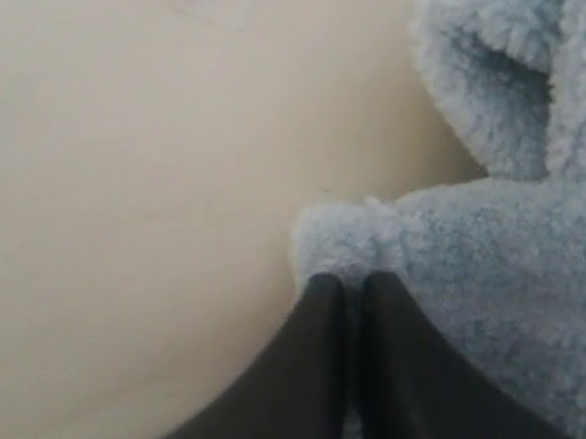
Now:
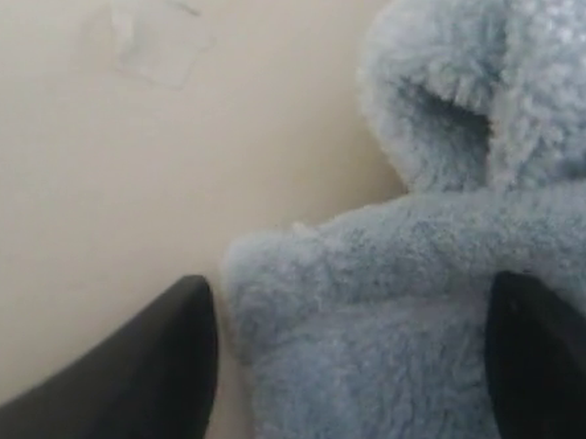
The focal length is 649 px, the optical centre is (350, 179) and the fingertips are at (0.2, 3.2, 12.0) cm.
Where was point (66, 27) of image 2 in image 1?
out of view
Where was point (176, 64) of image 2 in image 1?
[234, 7]
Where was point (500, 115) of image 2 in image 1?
[559, 73]
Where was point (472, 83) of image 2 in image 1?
[526, 34]
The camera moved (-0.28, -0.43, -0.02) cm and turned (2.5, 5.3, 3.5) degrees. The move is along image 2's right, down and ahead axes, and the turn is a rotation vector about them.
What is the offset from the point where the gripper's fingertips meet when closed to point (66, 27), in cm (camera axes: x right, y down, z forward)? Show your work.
Match in image 1: out of view, so can't triangulate
Estimated depth ≈ 13.5 cm
Right of the camera = (x - centre x) · depth / focal length = (66 - 350) · 13.5 / 649 = -5.9 cm
Down from the camera = (y - centre y) · depth / focal length = (27 - 179) · 13.5 / 649 = -3.2 cm
From the fingertips = (right, down, depth) - fingertips = (-5.9, -3.2, 13.5) - (0.2, 3.2, 12.0) = (-6.1, -6.4, 1.5) cm
Between the fingers? no
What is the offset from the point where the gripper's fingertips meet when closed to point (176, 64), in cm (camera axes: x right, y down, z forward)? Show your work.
Match in image 1: (234, 7)
Lens distortion: small
Corrected for the turn = (234, 7) rotated by (-2.5, -5.3, -3.5) degrees = (163, 43)
Shift in y = 43 - 64 = -21 px
Pixels from centre = 43 - 179 = -136 px
Depth = (focal length · move down - pixels from centre · move ahead) / shift = (649 · (-0.43) - (-136) · (-0.02)) / (-21) = (-279.07 - 2.72) / (-21) = -281.79 / (-21) = 13.4 cm
Right of the camera = (x - centre x) · depth / focal length = (176 - 350) · 13.4 / 649 = -3.6 cm
Down from the camera = (y - centre y) · depth / focal length = (64 - 179) · 13.4 / 649 = -2.4 cm
From the fingertips = (right, down, depth) - fingertips = (-3.6, -2.4, 13.4) - (0.2, 3.2, 12.0) = (-3.8, -5.6, 1.4) cm
Between the fingers? no
